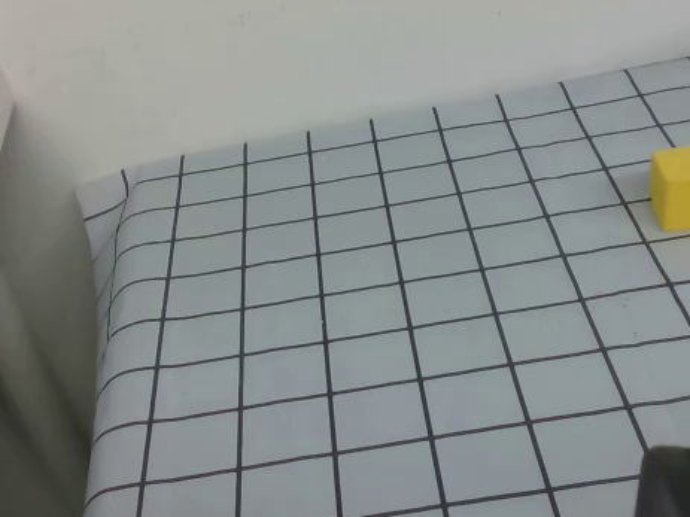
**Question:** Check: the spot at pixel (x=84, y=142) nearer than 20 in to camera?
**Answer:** Nope

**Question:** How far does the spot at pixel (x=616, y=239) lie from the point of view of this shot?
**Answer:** 58.8 cm

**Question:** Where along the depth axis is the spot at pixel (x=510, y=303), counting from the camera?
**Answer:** 55.4 cm

